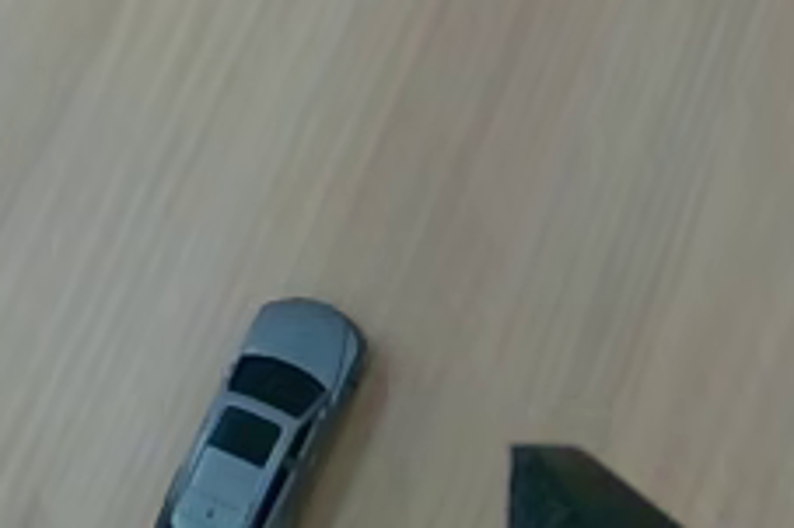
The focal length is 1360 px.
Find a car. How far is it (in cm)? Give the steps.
Location: (250, 466)
Endpoints: (207, 420), (313, 473)
Span in pixels = sqrt((313 - 207)**2 + (473 - 420)**2) = 119 px
Actual span ~ 2.6 cm
Depth = focal length * actual span / span in pixels = 1360 * 2.6 / 119 = 29.7 cm
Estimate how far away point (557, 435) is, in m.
0.30
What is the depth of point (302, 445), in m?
0.29
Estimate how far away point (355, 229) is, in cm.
33.1
